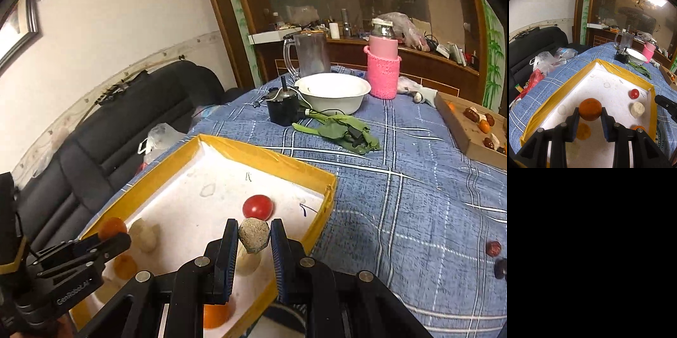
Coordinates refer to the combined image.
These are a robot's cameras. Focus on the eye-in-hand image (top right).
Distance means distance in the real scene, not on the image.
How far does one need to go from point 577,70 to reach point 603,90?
0.109 meters

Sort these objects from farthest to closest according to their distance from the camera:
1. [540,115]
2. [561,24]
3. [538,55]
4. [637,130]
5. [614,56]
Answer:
[561,24], [538,55], [614,56], [540,115], [637,130]

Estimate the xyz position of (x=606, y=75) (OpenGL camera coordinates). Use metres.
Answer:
(0.047, 0.031, -0.271)

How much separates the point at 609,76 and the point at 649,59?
38.7 centimetres

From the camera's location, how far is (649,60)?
0.427m

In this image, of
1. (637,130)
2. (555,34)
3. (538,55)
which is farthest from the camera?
(555,34)

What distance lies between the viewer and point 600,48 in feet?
1.430

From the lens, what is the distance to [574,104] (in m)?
0.177

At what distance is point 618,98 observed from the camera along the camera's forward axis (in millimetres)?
209

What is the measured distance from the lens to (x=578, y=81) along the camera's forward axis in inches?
8.48

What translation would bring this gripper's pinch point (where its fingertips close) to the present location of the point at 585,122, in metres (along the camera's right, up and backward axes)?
(-0.009, -0.036, -0.022)

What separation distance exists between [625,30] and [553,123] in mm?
1039

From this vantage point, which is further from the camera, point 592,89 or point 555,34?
point 555,34

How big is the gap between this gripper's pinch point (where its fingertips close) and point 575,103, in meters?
0.061

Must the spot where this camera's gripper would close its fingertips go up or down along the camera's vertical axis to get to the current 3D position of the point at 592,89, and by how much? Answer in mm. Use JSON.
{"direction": "up", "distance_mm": 27}

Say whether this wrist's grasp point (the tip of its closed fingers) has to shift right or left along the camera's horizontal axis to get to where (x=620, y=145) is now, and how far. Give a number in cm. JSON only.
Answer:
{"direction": "right", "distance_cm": 2.8}

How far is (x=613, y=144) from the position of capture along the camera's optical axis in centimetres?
12.2

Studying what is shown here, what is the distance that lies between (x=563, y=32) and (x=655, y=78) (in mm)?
1153

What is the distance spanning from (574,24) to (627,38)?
989 millimetres

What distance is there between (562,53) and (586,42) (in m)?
0.530

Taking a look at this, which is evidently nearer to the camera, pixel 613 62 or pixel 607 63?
pixel 607 63

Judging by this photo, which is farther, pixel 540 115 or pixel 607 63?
pixel 607 63

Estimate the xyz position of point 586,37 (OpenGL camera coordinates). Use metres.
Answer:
(-0.084, 0.690, -1.035)

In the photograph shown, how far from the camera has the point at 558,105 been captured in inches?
6.46

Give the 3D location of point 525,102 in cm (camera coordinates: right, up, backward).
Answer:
(-17.2, -4.3, -14.4)

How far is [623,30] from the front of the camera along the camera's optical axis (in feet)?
2.380

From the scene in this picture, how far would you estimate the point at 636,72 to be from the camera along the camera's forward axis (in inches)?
11.47
